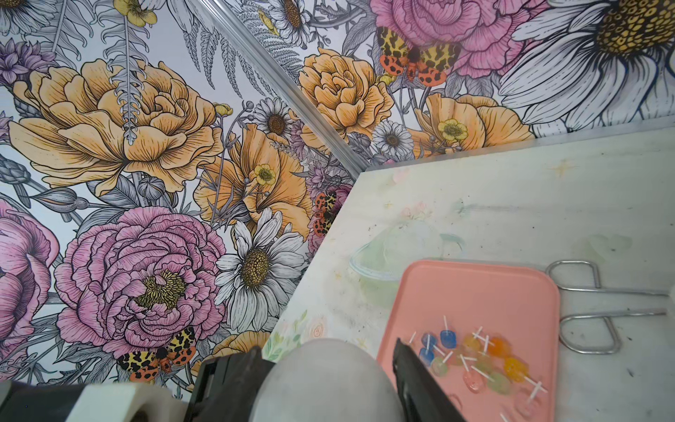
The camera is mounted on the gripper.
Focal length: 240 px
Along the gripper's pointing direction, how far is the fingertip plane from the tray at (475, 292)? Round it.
22 centimetres.
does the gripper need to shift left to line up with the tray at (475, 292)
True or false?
False.
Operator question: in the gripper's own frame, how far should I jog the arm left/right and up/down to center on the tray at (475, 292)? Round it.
Right 22 centimetres; down 16 centimetres.
